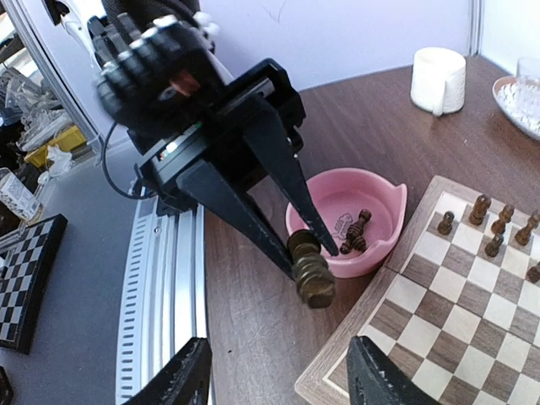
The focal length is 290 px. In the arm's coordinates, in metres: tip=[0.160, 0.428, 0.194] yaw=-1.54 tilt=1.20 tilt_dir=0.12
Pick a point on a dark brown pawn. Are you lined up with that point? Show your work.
Dark brown pawn: at (504, 215)
Where the gripper would land if lowered straight down: (322, 392)
Offset right in the image: about 0.206 m
Offset up in the image: about 0.117 m
Image right, in the arm's axes = (cos(yaw), sin(yaw)) = (cos(-1.54), sin(-1.54)) = (0.031, -1.000)
Image up, in the arm's axes = (-sin(yaw), cos(yaw)) = (1.000, 0.031)
Move = offset right * image right + offset up * image up = 0.206 * (0.031, -1.000) + 0.117 * (1.000, 0.031) = (0.123, -0.202) m
Target = tip + move = (0.160, 0.428) + (0.123, -0.202) = (0.283, 0.226) m
Length of the move = sqrt(0.123^2 + (-0.202)^2) = 0.237 m
Lined up (within 0.02 m)? 0.237 >= 0.02, so no
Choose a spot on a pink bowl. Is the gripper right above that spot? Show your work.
Pink bowl: at (342, 191)
Where the gripper would land if lowered straight down: (322, 392)
Offset right in the image: about 0.047 m
Offset up in the image: about 0.229 m
Image right, in the arm's axes = (cos(yaw), sin(yaw)) = (cos(-1.54), sin(-1.54)) = (0.031, -1.000)
Image up, in the arm's axes = (-sin(yaw), cos(yaw)) = (1.000, 0.031)
Move = offset right * image right + offset up * image up = 0.047 * (0.031, -1.000) + 0.229 * (1.000, 0.031) = (0.230, -0.040) m
Target = tip + move = (0.160, 0.428) + (0.230, -0.040) = (0.390, 0.388) m
Length of the move = sqrt(0.230^2 + (-0.040)^2) = 0.233 m
Lined up (within 0.02 m)? 0.233 >= 0.02, so no
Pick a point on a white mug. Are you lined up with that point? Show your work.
White mug: at (437, 88)
Where the gripper would land if lowered straight down: (322, 392)
Offset right in the image: about 0.230 m
Offset up in the image: about 0.348 m
Image right, in the arm's axes = (cos(yaw), sin(yaw)) = (cos(-1.54), sin(-1.54)) = (0.031, -1.000)
Image up, in the arm's axes = (-sin(yaw), cos(yaw)) = (1.000, 0.031)
Move = offset right * image right + offset up * image up = 0.230 * (0.031, -1.000) + 0.348 * (1.000, 0.031) = (0.355, -0.219) m
Target = tip + move = (0.160, 0.428) + (0.355, -0.219) = (0.515, 0.209) m
Length of the move = sqrt(0.355^2 + (-0.219)^2) = 0.417 m
Lined up (within 0.02 m)? 0.417 >= 0.02, so no
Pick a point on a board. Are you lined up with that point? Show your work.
Board: at (450, 311)
Where the gripper would land if lowered straight down: (322, 392)
Offset right in the image: about 0.124 m
Offset up in the image: about 0.049 m
Image right, in the arm's axes = (cos(yaw), sin(yaw)) = (cos(-1.54), sin(-1.54)) = (0.031, -1.000)
Image up, in the arm's axes = (-sin(yaw), cos(yaw)) = (1.000, 0.031)
Move = offset right * image right + offset up * image up = 0.124 * (0.031, -1.000) + 0.049 * (1.000, 0.031) = (0.053, -0.122) m
Target = tip + move = (0.160, 0.428) + (0.053, -0.122) = (0.213, 0.306) m
Length of the move = sqrt(0.053^2 + (-0.122)^2) = 0.133 m
Lined up (within 0.02 m)? 0.133 >= 0.02, so no
